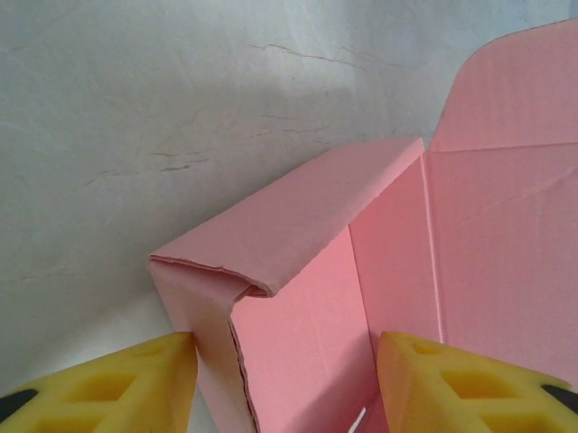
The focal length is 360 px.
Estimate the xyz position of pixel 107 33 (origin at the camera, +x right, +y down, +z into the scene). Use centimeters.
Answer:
(-4.8, -5.0, 9.5)

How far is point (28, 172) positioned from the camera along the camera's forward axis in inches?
3.38

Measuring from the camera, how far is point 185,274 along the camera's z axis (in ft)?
0.29

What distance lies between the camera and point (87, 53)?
92 millimetres

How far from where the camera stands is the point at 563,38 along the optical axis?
0.10m

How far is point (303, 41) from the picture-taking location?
0.15 meters

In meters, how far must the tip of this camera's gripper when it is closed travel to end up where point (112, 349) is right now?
0.05

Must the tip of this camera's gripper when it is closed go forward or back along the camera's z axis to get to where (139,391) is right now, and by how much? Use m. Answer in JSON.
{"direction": "back", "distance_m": 0.030}

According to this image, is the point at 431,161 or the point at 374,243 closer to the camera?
the point at 431,161

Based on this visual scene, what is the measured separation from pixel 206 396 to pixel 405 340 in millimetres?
65

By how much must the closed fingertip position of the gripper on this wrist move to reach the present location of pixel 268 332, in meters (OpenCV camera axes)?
(-0.007, 0.009, 0.045)

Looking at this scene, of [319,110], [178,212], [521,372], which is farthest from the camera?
[319,110]

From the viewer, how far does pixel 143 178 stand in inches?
4.15

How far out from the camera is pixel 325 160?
0.14 m

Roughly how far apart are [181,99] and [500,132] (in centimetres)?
10.4

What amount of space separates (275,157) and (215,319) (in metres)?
0.08

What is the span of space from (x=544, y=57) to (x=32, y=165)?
14.0 centimetres

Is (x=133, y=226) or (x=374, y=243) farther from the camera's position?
(x=374, y=243)

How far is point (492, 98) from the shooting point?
0.368 feet

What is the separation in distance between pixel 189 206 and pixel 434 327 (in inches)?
4.83

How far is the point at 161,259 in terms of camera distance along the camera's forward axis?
95 millimetres

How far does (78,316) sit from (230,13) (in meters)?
0.11

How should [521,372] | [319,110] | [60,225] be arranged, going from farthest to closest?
[319,110]
[60,225]
[521,372]

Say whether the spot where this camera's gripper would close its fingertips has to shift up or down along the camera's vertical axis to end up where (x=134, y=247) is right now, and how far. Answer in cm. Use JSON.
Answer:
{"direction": "up", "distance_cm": 2.6}

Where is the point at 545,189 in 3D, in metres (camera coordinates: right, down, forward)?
(0.087, -0.009, 0.116)

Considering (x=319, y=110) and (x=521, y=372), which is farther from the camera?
(x=319, y=110)

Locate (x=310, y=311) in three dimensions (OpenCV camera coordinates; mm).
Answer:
(11, 41, 154)
